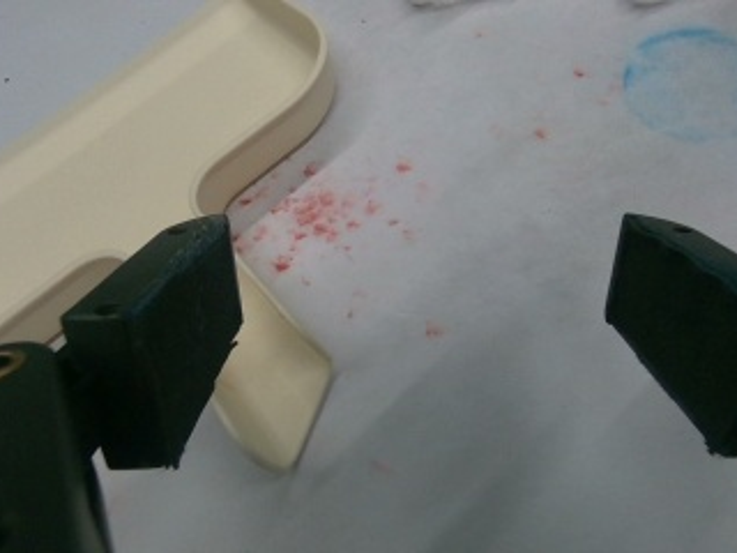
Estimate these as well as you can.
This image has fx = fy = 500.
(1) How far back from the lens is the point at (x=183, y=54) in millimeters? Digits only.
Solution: 217
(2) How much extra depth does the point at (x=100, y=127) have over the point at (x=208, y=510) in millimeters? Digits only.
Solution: 78
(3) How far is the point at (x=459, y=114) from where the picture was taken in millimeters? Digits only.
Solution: 170
